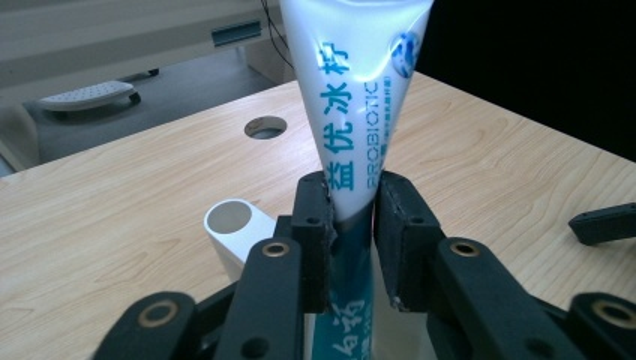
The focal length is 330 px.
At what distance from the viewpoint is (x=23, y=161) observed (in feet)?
3.793

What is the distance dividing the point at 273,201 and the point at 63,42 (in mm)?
1166

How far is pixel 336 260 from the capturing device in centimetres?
9.5

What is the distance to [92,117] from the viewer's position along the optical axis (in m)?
1.576

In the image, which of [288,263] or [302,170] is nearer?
[288,263]

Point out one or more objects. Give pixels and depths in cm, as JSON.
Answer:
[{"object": "white cup", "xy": [231, 221], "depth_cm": 14.8}]

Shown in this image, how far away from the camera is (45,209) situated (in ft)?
0.948

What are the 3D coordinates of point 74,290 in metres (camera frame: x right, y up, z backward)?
(-0.171, -0.078, -0.228)

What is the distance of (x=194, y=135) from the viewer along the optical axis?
0.371 metres

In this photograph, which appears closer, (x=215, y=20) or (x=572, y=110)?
(x=572, y=110)

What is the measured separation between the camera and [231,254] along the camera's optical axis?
0.130 m

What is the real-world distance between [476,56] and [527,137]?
0.929m

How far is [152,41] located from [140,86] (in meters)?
0.761

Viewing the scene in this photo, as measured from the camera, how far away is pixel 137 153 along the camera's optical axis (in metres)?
0.348

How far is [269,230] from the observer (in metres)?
0.135

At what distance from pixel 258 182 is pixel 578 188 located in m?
0.286

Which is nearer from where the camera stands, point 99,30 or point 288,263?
point 288,263

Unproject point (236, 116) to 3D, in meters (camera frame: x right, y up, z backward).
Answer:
(-0.099, 0.078, -0.401)
